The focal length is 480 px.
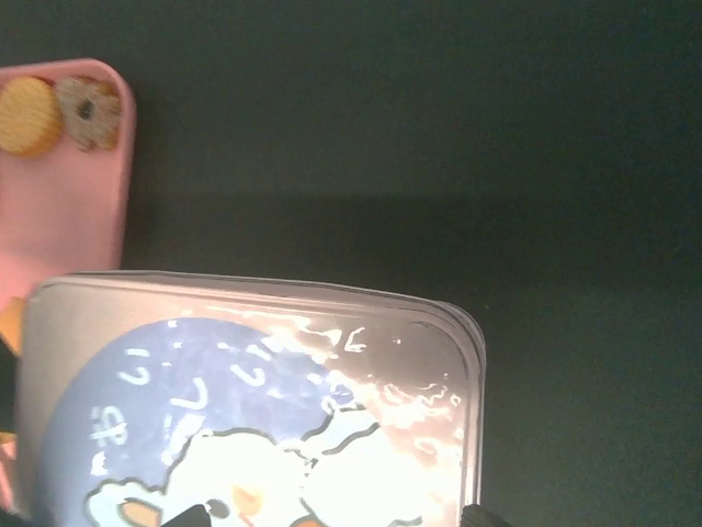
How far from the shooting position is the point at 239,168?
0.797 ft

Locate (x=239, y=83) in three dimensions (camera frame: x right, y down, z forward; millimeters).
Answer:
(-59, -95, 247)

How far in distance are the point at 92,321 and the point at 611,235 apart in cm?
20.8

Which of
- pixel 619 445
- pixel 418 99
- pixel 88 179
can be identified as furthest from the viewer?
pixel 88 179

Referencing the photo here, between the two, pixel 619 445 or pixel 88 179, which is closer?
pixel 619 445

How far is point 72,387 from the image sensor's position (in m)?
0.179

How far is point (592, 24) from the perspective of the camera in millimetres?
205

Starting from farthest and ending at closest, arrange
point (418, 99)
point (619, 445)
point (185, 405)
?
point (418, 99) > point (619, 445) > point (185, 405)

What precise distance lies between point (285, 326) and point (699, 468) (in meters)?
0.163

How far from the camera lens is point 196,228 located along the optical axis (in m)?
0.247

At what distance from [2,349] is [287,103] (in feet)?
0.559

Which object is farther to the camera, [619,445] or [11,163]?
[11,163]

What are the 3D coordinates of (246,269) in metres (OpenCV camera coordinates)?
(-0.053, 0.003, 0.237)

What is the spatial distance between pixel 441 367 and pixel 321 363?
39 millimetres

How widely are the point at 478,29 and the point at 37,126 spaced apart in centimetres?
24.6

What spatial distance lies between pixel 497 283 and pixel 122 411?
159 millimetres

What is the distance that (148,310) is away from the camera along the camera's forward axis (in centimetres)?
17.1

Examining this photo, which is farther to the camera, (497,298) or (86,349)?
(497,298)

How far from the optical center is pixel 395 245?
219 millimetres

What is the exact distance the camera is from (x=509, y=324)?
203 mm

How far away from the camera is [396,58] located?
22.6 centimetres

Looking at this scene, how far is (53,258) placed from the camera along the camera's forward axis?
268mm

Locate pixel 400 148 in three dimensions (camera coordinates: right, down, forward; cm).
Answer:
(2.3, -5.3, 22.2)
